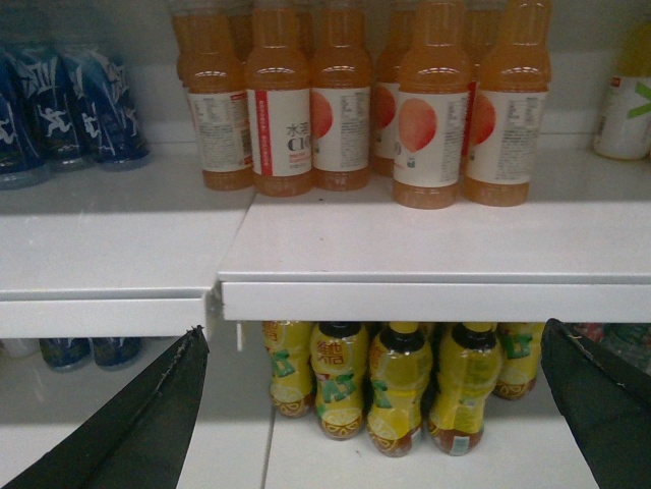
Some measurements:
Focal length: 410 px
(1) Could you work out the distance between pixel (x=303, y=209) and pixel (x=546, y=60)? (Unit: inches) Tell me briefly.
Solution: A straight line from pixel (x=303, y=209) to pixel (x=546, y=60) would be 9.7 inches long.
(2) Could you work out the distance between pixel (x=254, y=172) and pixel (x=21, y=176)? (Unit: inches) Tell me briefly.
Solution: A straight line from pixel (x=254, y=172) to pixel (x=21, y=176) would be 11.3 inches long.
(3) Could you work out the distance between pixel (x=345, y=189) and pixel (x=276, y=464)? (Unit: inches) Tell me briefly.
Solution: A straight line from pixel (x=345, y=189) to pixel (x=276, y=464) would be 13.1 inches long.
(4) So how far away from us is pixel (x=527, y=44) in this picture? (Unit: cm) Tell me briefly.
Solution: From the lens, pixel (x=527, y=44) is about 33.9 centimeters away.
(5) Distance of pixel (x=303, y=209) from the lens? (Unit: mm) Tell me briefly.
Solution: The distance between the lens and pixel (x=303, y=209) is 393 millimeters.
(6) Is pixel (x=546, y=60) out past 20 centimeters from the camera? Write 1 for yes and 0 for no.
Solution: 1
